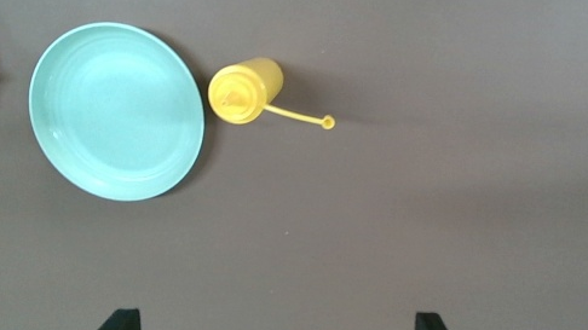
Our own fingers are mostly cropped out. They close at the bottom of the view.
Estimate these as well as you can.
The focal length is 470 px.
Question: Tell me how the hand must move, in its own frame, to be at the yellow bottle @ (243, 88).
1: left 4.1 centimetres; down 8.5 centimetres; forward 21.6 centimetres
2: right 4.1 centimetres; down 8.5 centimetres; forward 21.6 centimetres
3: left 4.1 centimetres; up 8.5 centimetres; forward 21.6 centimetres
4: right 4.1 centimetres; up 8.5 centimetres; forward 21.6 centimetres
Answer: 3: left 4.1 centimetres; up 8.5 centimetres; forward 21.6 centimetres

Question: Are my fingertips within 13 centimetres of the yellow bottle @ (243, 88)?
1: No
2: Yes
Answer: 1: No

